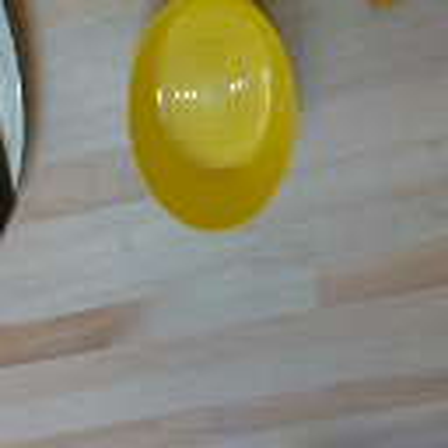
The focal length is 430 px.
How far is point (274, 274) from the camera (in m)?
0.394
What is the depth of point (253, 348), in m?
0.426
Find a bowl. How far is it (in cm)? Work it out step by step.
Position in the image: (211, 106)
Endpoints: (131, 115), (295, 115)
Size in the image = 295 - 131 = 164 px
Actual size ~ 12.1 cm
Depth = focal length * actual size / size in the image = 430 * 12.1 / 164 = 31.7 cm
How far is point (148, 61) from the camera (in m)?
0.319
